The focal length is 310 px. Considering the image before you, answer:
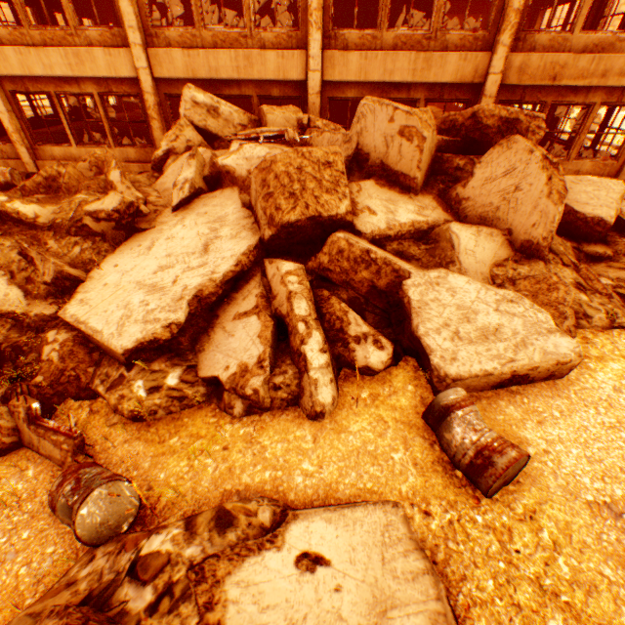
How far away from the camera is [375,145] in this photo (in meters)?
5.96

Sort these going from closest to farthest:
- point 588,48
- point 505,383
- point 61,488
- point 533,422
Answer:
1. point 61,488
2. point 533,422
3. point 505,383
4. point 588,48

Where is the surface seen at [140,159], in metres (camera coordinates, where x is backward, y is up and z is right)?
(-10.84, 5.30, -5.98)

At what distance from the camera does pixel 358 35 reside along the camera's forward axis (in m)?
8.48

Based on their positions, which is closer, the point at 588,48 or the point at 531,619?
the point at 531,619

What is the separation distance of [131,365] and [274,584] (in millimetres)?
3255

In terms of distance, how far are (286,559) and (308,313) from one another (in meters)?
2.54

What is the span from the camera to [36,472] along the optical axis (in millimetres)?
3746

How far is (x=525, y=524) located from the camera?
267cm

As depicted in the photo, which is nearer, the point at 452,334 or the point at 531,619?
the point at 531,619

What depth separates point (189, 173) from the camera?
6672 millimetres

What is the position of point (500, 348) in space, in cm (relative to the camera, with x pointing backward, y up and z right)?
(-361, -41, 217)

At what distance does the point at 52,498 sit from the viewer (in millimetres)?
3145

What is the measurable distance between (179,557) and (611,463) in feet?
13.1

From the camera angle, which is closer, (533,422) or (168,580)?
(168,580)

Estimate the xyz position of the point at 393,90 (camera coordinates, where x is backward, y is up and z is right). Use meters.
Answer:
(-9.16, 6.52, 2.36)

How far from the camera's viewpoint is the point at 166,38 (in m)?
8.80

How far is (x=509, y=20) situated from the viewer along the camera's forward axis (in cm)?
797

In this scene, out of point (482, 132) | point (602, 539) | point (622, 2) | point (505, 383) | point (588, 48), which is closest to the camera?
point (602, 539)

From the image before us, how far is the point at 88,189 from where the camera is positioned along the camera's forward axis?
263 inches

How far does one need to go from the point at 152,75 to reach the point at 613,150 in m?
21.0

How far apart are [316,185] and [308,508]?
4370 millimetres

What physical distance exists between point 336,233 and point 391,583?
13.3 ft
